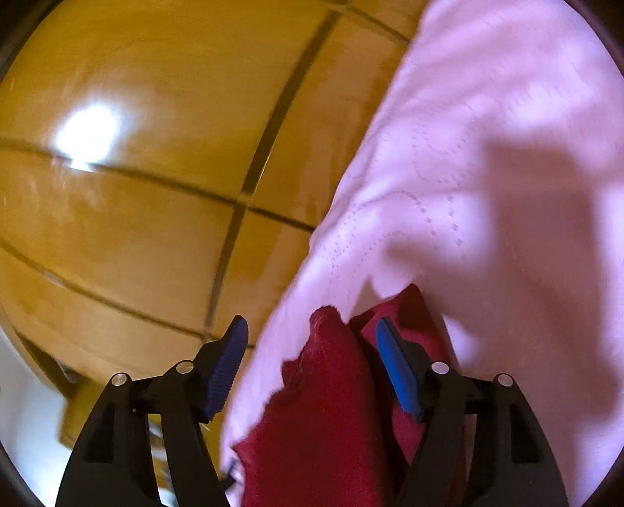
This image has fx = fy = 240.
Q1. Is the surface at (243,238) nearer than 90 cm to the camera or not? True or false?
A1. true

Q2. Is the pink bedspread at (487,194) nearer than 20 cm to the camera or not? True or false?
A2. true

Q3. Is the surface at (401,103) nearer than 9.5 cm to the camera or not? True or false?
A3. false

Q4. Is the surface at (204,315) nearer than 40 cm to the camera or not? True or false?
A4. false

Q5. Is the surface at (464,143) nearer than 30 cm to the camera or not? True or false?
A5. true

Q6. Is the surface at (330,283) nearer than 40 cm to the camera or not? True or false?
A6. true

